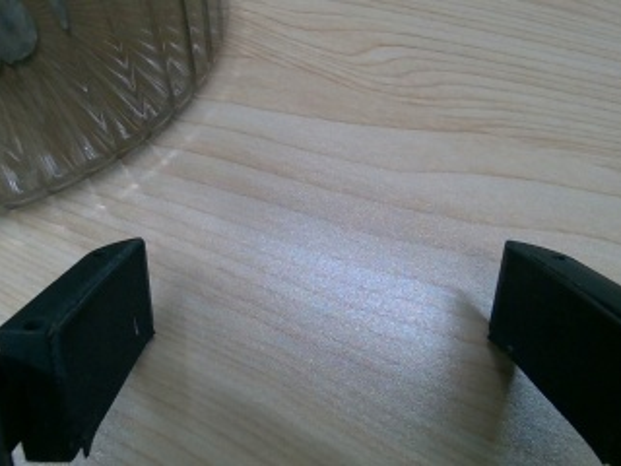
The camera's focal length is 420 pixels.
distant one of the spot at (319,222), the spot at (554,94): the spot at (554,94)
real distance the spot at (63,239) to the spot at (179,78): 5.5 cm
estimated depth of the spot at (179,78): 11.9 cm
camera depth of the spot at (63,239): 10.8 cm
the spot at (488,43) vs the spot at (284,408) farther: the spot at (488,43)
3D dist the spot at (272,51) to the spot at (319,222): 7.0 cm
